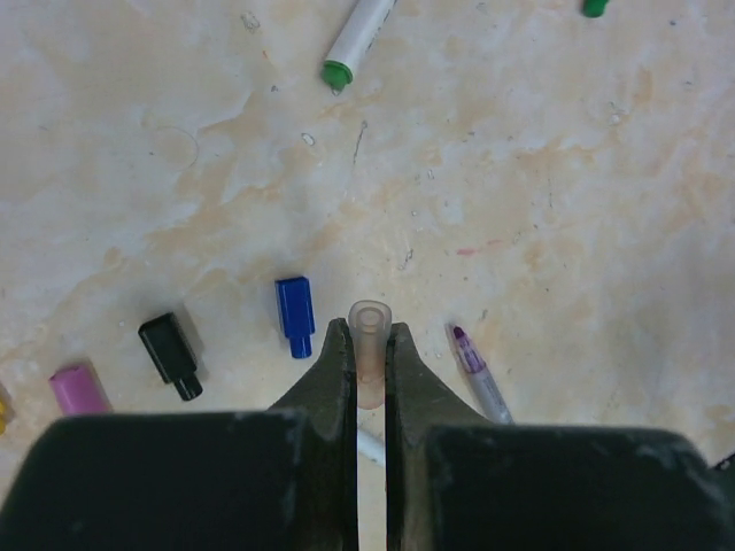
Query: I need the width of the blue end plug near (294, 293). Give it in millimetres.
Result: 14
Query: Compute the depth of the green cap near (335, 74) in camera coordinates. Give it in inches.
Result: 6.9
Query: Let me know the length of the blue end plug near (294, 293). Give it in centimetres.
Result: 3.4
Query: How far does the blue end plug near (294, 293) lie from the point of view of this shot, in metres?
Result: 0.182
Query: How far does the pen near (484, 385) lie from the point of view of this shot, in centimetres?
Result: 23.1
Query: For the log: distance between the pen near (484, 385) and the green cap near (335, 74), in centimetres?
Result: 16.3
